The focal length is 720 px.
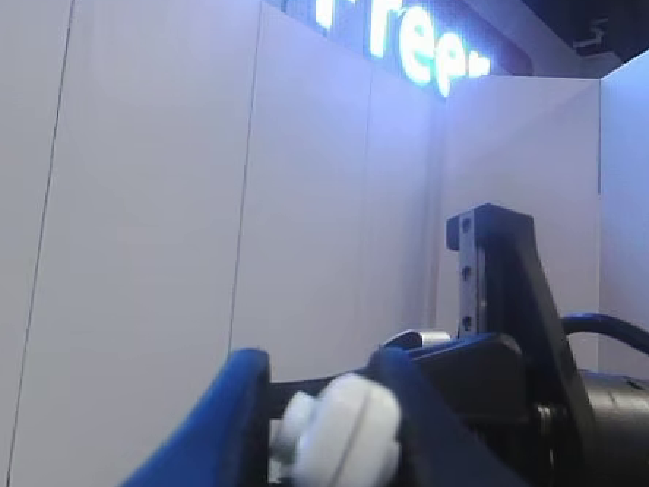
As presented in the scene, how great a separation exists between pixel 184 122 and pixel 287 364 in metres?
0.546

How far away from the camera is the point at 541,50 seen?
3.821m

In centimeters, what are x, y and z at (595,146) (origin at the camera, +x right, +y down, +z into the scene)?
(72.6, -26.0, 194.9)

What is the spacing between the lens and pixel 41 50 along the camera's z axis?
1.135 meters

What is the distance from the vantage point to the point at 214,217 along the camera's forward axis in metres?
1.391

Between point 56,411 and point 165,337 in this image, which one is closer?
point 56,411

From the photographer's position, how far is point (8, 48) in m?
1.093

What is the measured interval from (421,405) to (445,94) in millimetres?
2075

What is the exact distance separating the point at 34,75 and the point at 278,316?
67.5cm

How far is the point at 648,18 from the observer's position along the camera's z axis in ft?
13.125

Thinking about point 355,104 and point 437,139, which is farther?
point 437,139

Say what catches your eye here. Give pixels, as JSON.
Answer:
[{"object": "white knob", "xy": [336, 443]}]

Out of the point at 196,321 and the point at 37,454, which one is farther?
the point at 196,321

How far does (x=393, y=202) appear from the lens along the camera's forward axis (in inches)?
72.98

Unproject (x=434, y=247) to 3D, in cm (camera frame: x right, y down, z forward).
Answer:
(30.1, 1.1, 197.5)

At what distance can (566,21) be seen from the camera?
3.873m

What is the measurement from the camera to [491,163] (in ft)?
6.467

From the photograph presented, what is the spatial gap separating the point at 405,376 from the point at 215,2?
143.1cm
